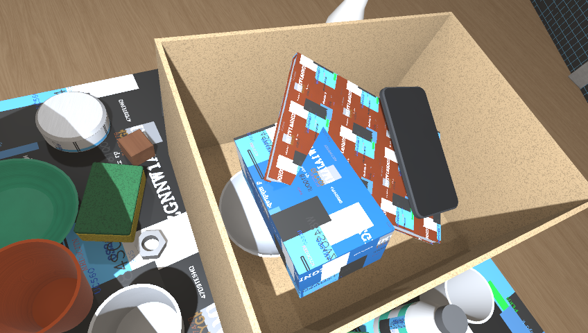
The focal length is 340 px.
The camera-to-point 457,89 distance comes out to 500 millimeters.
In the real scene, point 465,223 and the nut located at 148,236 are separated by 471 millimeters, point to point.
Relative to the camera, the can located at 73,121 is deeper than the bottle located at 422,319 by 88 millimeters.
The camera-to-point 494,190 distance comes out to 486 millimeters.
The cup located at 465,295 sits 486 millimeters from the camera.
